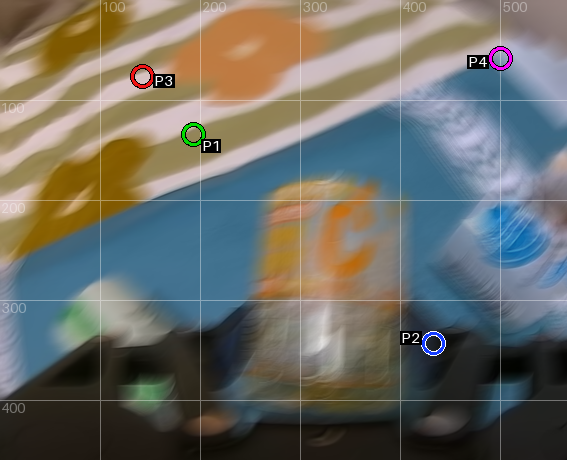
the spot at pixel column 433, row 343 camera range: 10 cm.
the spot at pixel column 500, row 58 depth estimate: 34 cm.
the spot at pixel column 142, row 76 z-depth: 66 cm.
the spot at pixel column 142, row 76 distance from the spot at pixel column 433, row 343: 72 cm.
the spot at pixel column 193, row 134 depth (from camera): 58 cm.
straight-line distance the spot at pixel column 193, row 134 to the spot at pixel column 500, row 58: 44 cm.
